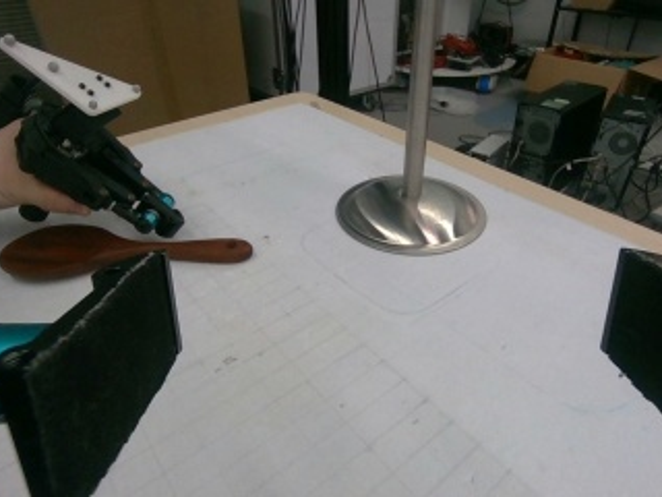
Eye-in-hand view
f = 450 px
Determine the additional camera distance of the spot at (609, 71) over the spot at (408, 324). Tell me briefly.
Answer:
It's 1.81 metres farther away.
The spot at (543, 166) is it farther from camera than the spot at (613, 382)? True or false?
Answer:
true
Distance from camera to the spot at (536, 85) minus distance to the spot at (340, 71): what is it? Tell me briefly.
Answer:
The gap is 1.01 metres.
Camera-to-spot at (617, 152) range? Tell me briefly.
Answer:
That's 1.52 metres.
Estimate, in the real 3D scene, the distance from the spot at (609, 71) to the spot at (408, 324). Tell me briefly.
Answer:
2.40 metres
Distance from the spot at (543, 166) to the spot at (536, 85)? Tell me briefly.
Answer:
They're about 1.15 metres apart.
